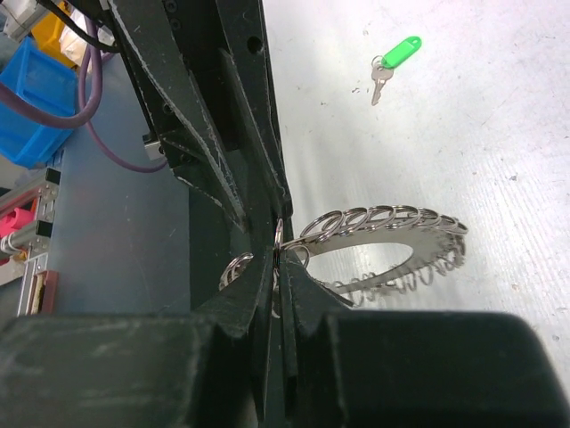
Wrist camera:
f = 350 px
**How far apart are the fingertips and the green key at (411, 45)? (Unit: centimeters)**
35.4

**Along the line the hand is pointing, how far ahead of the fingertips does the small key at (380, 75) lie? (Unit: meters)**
0.303

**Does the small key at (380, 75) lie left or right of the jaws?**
right

